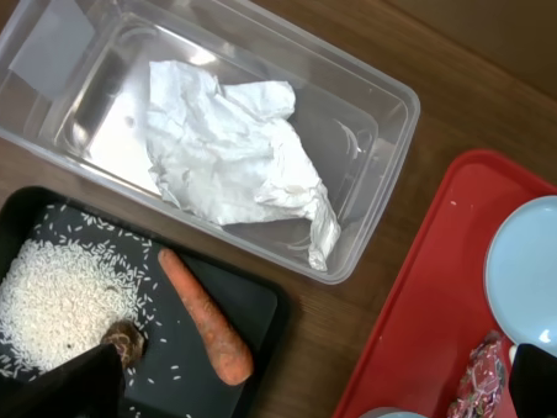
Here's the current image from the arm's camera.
In this wrist-camera shot, is the red serving tray @ (x=435, y=321) to the right or the left of the orange carrot @ (x=227, y=349)?
right
Is a 0.6 meters forward movement of the gripper going to undershoot the red serving tray @ (x=435, y=321) with the fingertips? (yes/no)
no
